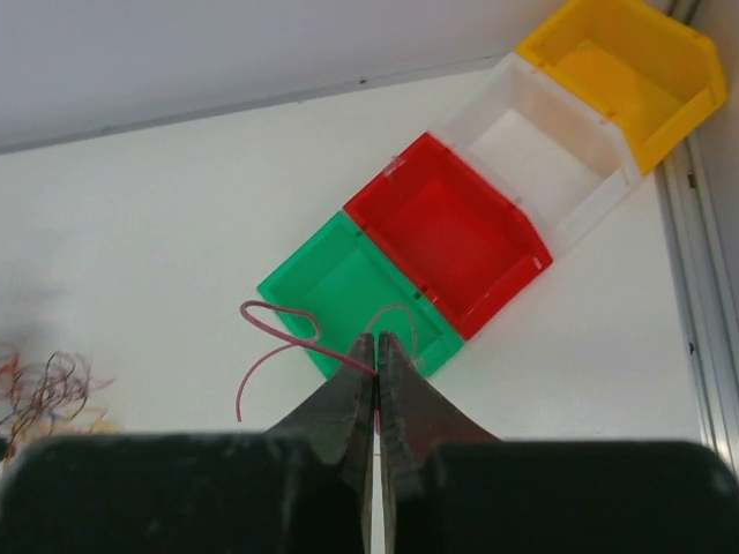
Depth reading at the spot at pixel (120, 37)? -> about 591 mm
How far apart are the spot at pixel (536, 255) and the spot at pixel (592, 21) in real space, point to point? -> about 285 mm
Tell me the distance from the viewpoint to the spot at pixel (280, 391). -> about 565 mm
